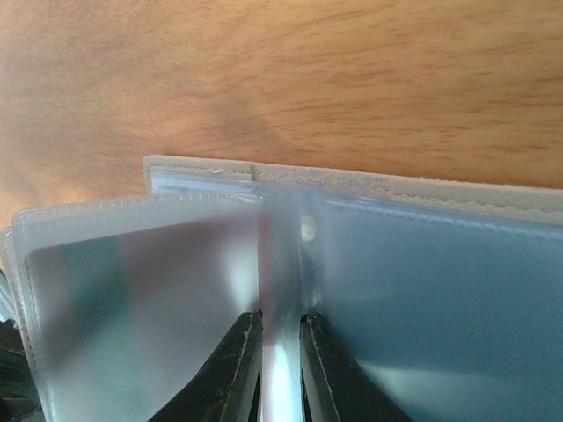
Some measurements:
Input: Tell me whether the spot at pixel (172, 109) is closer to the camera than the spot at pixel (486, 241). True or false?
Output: False
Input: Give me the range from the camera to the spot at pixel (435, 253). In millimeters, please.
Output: 69 mm
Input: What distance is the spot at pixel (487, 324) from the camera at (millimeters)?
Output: 65 mm
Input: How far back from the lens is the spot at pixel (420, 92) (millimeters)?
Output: 66 mm
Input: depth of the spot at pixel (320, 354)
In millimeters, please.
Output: 70 mm
